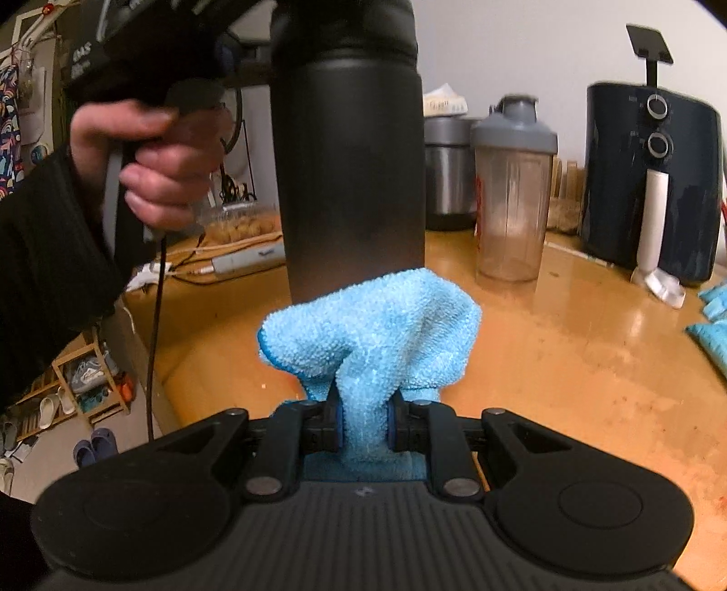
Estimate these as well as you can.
Which lies at the greater depth: the surface at (x=602, y=447) or the surface at (x=250, y=323)?
A: the surface at (x=602, y=447)
B: the surface at (x=250, y=323)
=> B
Can you tell me whether the surface at (x=565, y=233) or the surface at (x=547, y=298) is closer to the camera?
A: the surface at (x=547, y=298)
B: the surface at (x=565, y=233)
=> A
how far past the surface at (x=151, y=526) is the surface at (x=641, y=249), depth-wise
A: 28.3 centimetres
B: 12.2 centimetres
C: 18.6 centimetres
=> A
How much distance lies between the surface at (x=547, y=298) and the surface at (x=151, y=526), point to point?
A: 38.2 centimetres
B: 71.7 centimetres
=> A
